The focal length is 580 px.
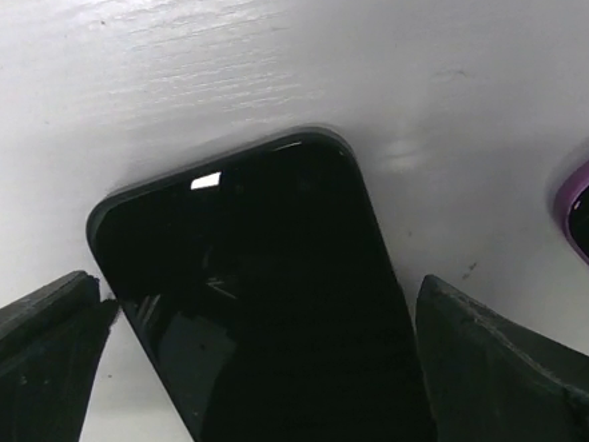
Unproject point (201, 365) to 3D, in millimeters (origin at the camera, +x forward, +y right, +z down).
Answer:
(161, -26, 40)

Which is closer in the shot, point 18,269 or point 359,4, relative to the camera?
point 359,4

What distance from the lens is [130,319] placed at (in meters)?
0.157

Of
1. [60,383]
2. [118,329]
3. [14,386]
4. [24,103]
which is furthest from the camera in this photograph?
[118,329]

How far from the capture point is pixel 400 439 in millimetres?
167

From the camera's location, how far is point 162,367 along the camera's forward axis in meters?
0.162

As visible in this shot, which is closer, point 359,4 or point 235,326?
point 359,4

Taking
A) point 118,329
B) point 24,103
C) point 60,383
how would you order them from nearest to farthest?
point 60,383, point 24,103, point 118,329

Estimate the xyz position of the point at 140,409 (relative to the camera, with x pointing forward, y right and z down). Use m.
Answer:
(0.177, -0.047, 0.058)

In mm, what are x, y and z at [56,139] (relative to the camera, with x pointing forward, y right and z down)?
(145, -61, -21)

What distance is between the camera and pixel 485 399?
0.098 m

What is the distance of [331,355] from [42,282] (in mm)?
84

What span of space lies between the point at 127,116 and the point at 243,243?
0.139 feet

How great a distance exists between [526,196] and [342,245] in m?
0.046

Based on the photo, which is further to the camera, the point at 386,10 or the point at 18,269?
the point at 18,269

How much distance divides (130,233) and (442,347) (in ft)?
0.262

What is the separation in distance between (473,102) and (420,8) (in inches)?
0.97

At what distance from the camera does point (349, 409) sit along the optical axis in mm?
164

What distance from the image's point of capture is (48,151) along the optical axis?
0.480 ft

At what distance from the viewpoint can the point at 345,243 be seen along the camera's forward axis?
0.143 meters

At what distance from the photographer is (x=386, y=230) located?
0.487 feet

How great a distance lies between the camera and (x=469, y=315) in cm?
11.2
